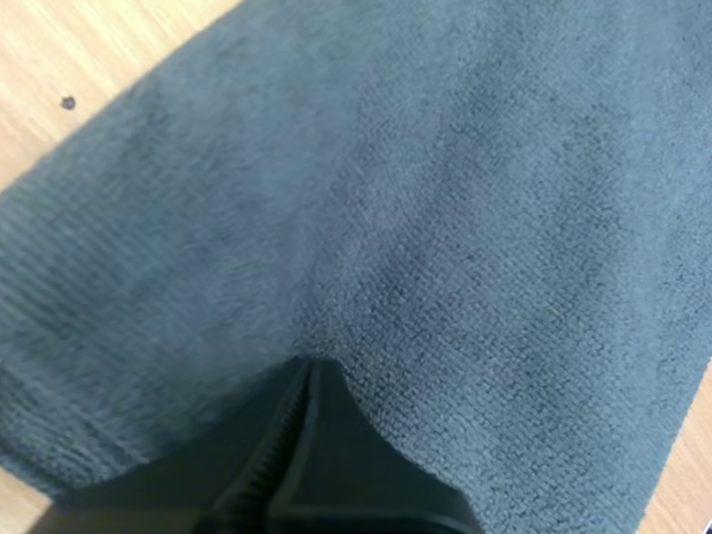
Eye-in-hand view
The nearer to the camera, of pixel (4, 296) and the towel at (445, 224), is pixel (4, 296).
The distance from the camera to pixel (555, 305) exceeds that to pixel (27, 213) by 5 cm.
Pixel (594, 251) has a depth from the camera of 15 cm.
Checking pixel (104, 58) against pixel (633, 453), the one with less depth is pixel (104, 58).
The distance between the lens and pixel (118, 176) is 10 cm.
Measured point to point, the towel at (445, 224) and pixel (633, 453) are 11 cm apart.
